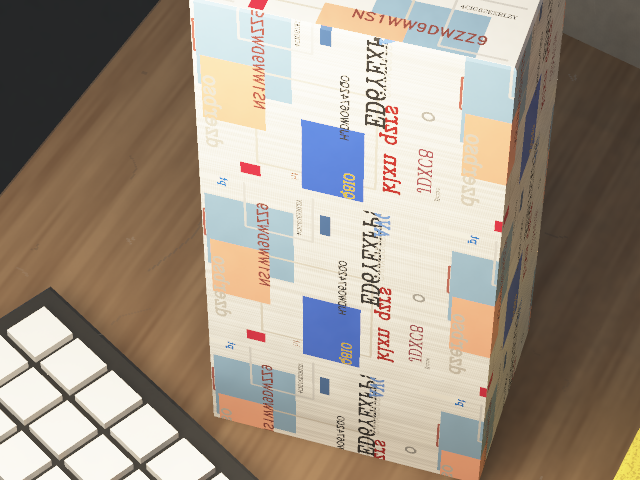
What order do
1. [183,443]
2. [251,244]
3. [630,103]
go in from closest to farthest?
[251,244] < [183,443] < [630,103]

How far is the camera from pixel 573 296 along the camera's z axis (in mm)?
776

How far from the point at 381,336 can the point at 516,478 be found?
0.264 feet

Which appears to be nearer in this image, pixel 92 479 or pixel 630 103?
pixel 92 479

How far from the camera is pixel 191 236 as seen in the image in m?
0.795

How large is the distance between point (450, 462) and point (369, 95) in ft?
0.534

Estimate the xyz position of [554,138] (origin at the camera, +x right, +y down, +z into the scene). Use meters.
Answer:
(0.090, -0.039, 0.829)

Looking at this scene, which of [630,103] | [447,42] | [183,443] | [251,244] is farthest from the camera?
[630,103]

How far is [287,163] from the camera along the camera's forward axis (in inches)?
24.97

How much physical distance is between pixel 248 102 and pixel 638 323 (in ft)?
0.689

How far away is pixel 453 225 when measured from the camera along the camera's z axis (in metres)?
0.631

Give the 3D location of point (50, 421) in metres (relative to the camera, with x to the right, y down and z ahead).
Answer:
(-0.089, 0.060, 0.717)

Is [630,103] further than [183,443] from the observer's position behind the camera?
Yes

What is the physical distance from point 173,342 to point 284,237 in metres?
0.116

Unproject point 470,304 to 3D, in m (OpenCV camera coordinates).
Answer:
(0.046, 0.020, 0.655)

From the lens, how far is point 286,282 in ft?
2.213

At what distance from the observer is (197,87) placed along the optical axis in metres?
0.623

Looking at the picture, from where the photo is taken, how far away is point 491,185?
0.614m

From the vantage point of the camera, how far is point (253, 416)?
73.2 centimetres

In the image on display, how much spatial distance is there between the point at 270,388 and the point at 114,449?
0.055 metres

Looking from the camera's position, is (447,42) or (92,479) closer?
(447,42)

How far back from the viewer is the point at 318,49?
0.596 metres

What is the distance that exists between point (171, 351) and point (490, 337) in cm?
14.2
